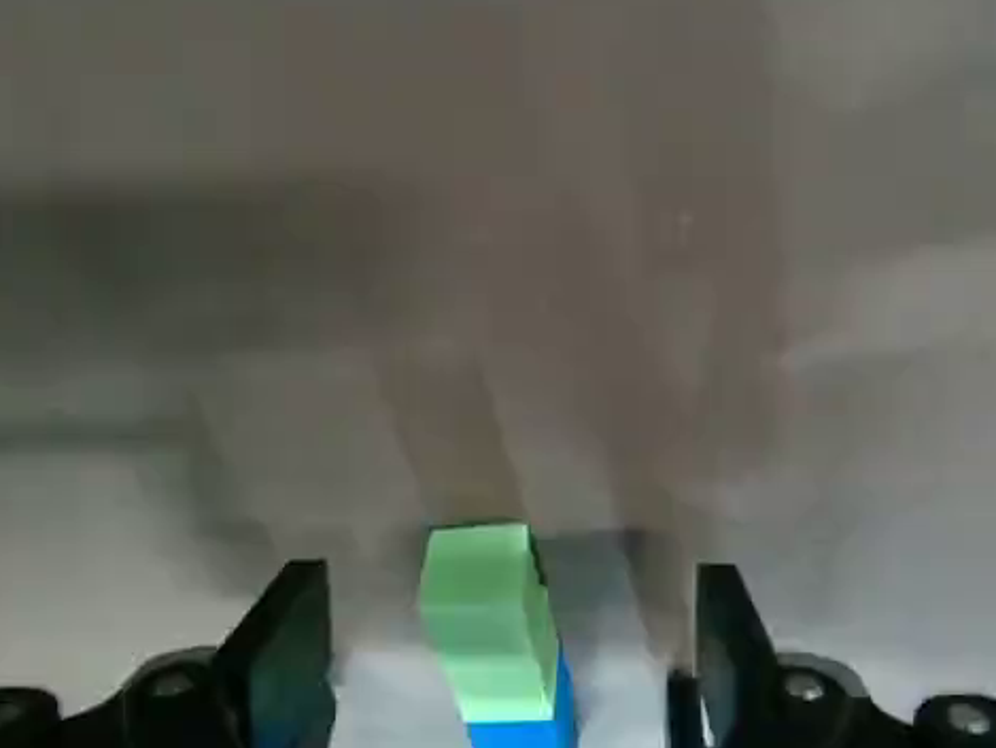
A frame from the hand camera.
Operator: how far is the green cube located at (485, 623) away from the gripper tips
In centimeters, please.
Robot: 1.0
